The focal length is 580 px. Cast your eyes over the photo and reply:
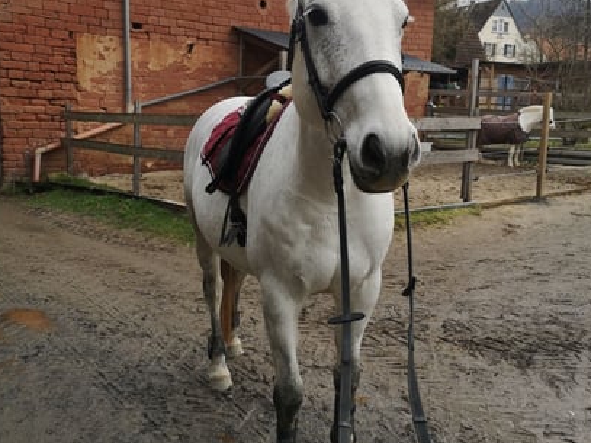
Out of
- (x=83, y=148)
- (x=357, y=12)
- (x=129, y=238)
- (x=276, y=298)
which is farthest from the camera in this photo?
(x=83, y=148)

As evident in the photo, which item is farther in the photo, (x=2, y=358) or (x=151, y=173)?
(x=151, y=173)

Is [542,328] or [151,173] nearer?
[542,328]

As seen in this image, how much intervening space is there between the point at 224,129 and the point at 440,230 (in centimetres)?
424

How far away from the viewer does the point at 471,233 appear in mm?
6477

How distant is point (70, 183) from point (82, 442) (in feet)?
22.2

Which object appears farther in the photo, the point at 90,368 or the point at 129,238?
the point at 129,238

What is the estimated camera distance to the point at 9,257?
5475mm

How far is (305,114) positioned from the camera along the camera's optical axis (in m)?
1.83

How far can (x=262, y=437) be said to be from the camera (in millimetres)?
2614

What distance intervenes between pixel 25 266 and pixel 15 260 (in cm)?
25

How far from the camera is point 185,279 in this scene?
16.0 feet

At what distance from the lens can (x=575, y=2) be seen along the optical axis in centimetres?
1172

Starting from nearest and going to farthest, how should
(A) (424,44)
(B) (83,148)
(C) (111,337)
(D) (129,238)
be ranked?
(C) (111,337) < (D) (129,238) < (B) (83,148) < (A) (424,44)

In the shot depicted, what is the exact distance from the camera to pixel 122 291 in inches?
181

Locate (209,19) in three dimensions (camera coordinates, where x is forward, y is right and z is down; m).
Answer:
(10.34, -1.53, -3.62)

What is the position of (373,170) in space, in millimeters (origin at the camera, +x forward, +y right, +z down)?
(1437, 196, -127)

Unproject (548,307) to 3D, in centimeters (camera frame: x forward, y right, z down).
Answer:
(432, 191, 65)

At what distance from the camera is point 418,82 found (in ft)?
41.3

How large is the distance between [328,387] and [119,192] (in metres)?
5.64

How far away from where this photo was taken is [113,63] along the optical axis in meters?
9.59

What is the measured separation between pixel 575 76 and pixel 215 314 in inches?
657

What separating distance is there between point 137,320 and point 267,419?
160 cm
